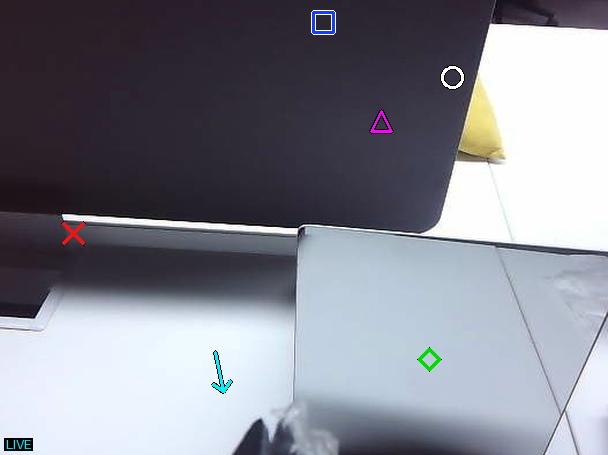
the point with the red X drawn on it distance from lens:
25.5 inches
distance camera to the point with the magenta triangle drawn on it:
19.4 inches
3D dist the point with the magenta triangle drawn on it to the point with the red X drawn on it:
15.8 inches
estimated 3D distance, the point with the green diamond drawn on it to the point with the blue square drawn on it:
11.2 inches
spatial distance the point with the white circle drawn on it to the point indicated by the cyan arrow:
13.8 inches
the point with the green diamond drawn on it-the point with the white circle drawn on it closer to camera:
the point with the green diamond drawn on it
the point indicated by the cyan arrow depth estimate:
19.3 inches
